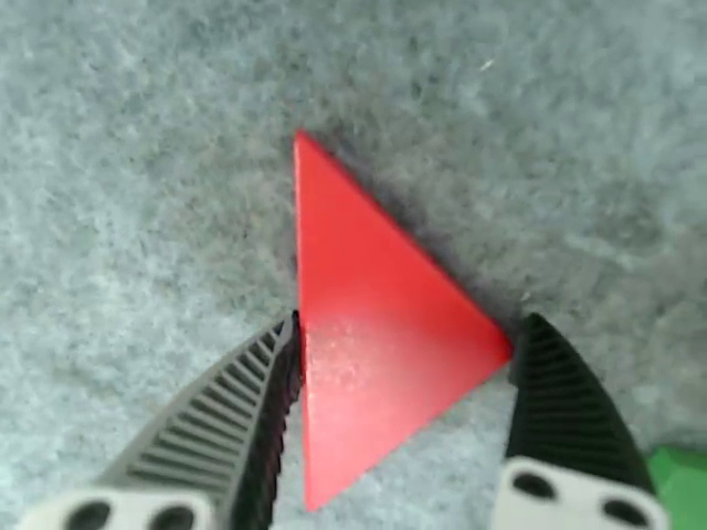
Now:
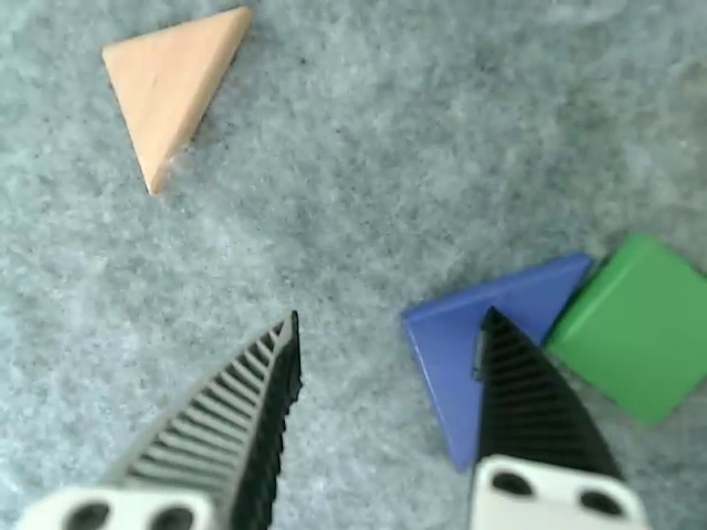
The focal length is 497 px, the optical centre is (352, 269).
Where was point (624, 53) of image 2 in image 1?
[614, 316]
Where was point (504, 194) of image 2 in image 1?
hidden
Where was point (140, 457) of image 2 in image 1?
on the gripper
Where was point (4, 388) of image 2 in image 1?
out of view
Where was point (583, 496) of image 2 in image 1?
on the gripper
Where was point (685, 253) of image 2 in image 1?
out of view
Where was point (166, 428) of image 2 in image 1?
on the gripper
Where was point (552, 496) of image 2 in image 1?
on the gripper
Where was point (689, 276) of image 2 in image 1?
out of view
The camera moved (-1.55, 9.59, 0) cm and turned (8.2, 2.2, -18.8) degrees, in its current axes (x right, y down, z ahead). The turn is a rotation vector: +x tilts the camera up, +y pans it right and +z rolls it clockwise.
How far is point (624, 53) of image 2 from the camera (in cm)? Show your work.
Same point in image 1: (614, 316)
Lens distortion: small
Corrected for the turn = (614, 316) rotated by (-8.2, -2.2, 18.8) degrees = (558, 468)
Shift in y = 468 - 53 = 415 px
Pixels from centre = 468 - 269 = 199 px
Depth = (focal length * move down - pixels from centre * move ahead) / shift = (497 * 9.59 - 199 * 0) / 415 = (4766.23 - 0) / 415 = 4766.23 / 415 = 11.5 cm
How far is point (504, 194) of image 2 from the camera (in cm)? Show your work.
Same point in image 1: hidden, so can't triangulate
Depth by eye ~ 12.5 cm
